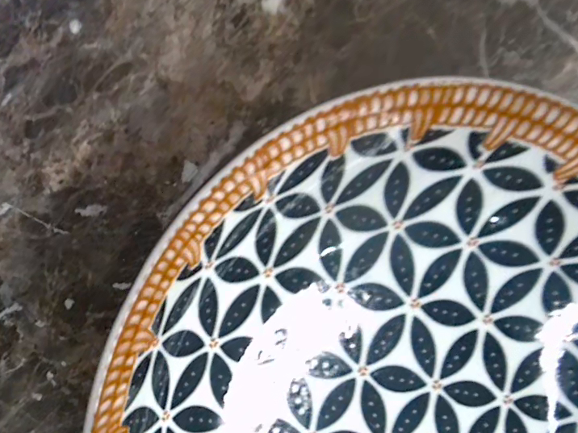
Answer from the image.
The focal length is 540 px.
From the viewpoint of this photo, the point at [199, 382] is 16.2 cm away.
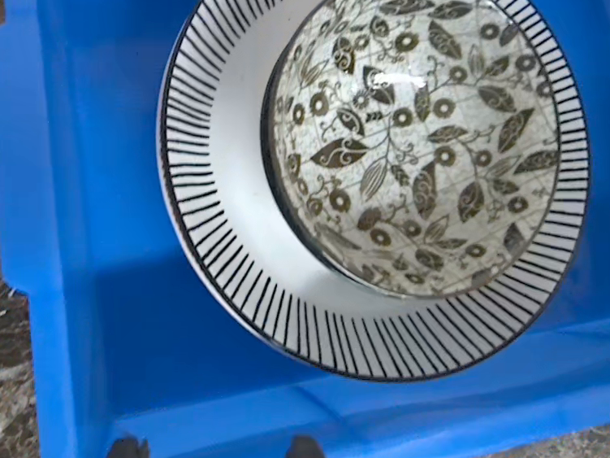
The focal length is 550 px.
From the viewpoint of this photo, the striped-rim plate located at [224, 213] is 25.1 cm away.
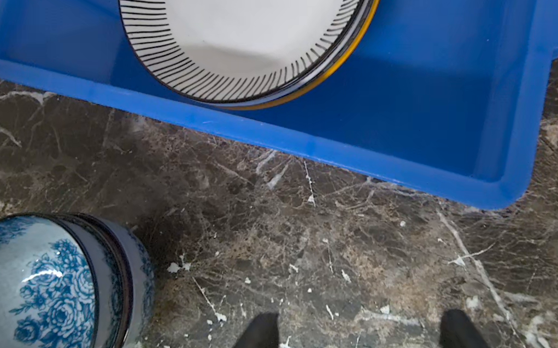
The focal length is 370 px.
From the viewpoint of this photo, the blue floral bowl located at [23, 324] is 32.7 cm away.
